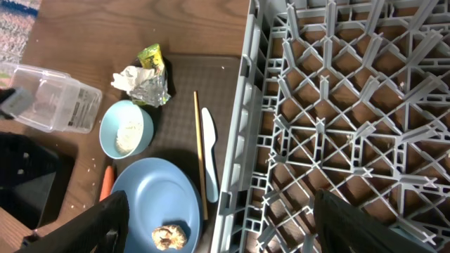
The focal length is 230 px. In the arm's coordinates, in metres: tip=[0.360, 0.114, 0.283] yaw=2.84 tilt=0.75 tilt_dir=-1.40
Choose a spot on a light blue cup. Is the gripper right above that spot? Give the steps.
Light blue cup: at (124, 112)
Where the gripper would land: (296, 185)
Error right in the picture ≈ -0.341 m
Error up in the picture ≈ 0.146 m
Picture right, in the arm's axes = (cos(yaw), sin(yaw)) = (cos(2.84), sin(2.84)) = (-0.955, 0.297)
Picture up, in the arm's axes = (-sin(yaw), cos(yaw)) = (-0.297, -0.955)
Move = error right * picture right + error up * picture up = -0.341 * (-0.955, 0.297) + 0.146 * (-0.297, -0.955) = (0.282, -0.241) m
Goal = tip + move = (0.360, 0.114) + (0.282, -0.241) = (0.642, -0.127) m
Distance to move = sqrt(0.282^2 + (-0.241)^2) = 0.371 m
Lined up (within 0.02 m)? 0.371 >= 0.02, so no
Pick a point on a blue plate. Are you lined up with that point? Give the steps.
Blue plate: at (157, 185)
Where the gripper would land: (296, 185)
Error right in the picture ≈ -0.263 m
Error up in the picture ≈ -0.005 m
Picture right, in the arm's axes = (cos(yaw), sin(yaw)) = (cos(2.84), sin(2.84)) = (-0.955, 0.297)
Picture up, in the arm's axes = (-sin(yaw), cos(yaw)) = (-0.297, -0.955)
Move = error right * picture right + error up * picture up = -0.263 * (-0.955, 0.297) + (-0.005) * (-0.297, -0.955) = (0.253, -0.073) m
Goal = tip + move = (0.360, 0.114) + (0.253, -0.073) = (0.613, 0.041) m
Distance to move = sqrt(0.253^2 + (-0.073)^2) = 0.263 m
Lined up (within 0.02 m)? 0.263 >= 0.02, so no
